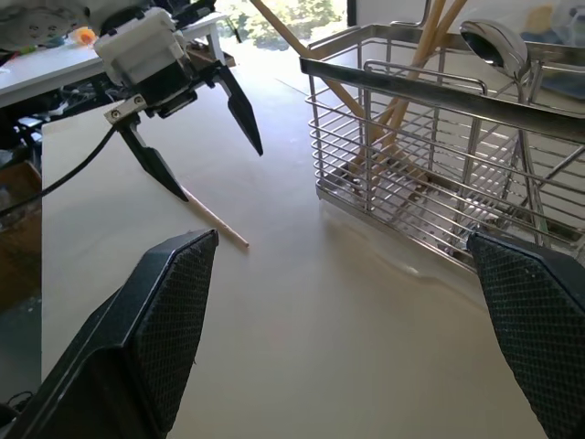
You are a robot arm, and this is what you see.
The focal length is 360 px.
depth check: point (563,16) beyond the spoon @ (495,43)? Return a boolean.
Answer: True
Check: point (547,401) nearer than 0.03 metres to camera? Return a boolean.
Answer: False
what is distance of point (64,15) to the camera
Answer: 0.260 metres
